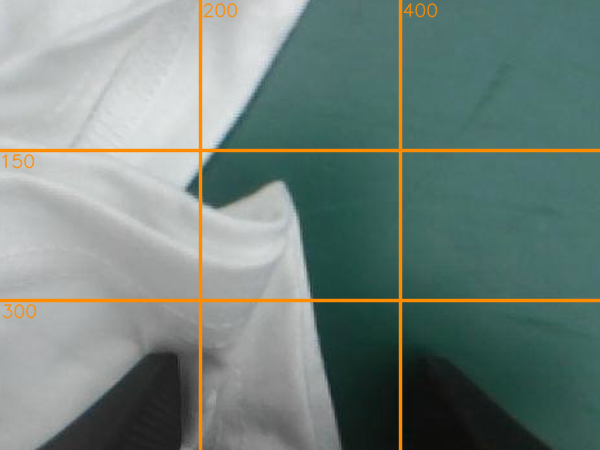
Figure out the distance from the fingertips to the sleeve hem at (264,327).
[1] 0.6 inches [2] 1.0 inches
[1] 0.6 inches
